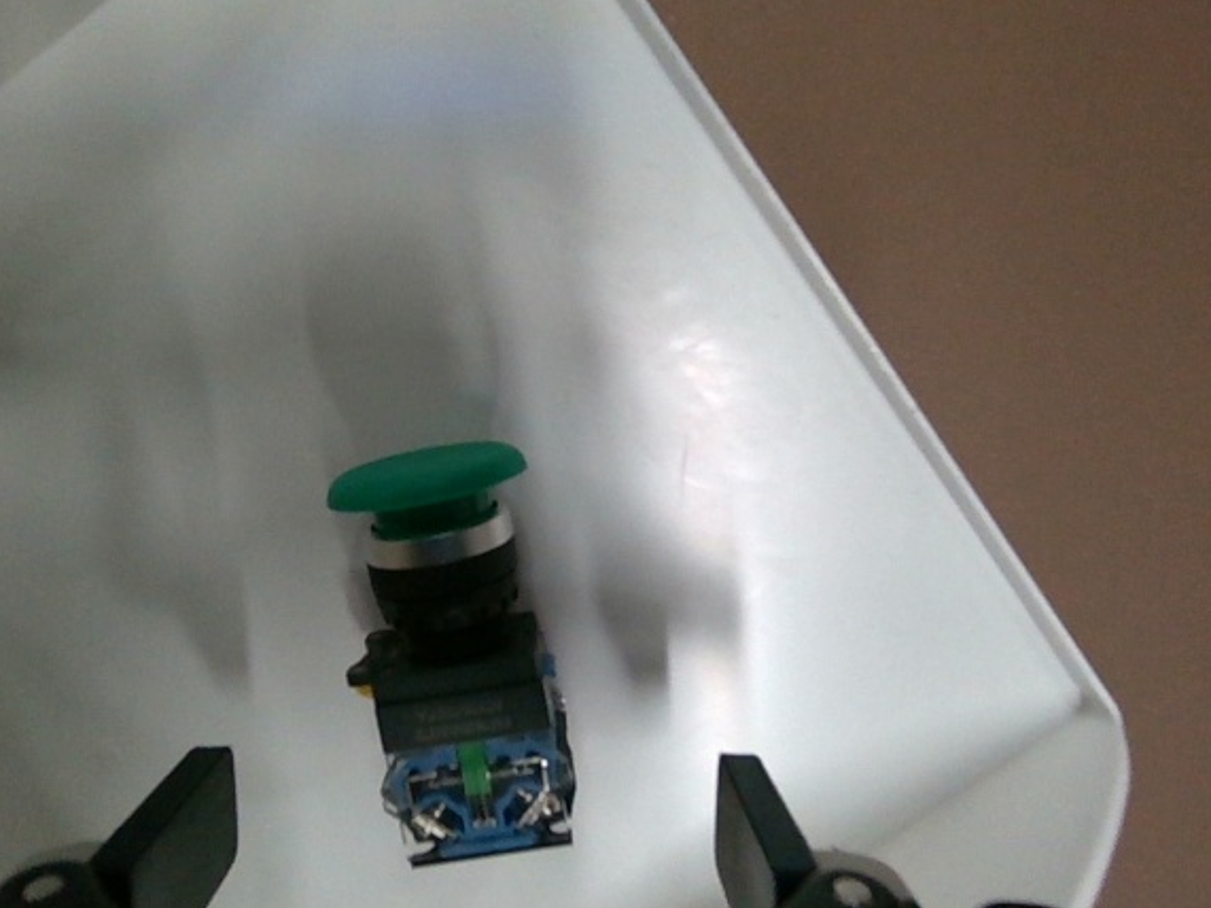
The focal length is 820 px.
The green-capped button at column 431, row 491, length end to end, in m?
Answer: about 0.038 m
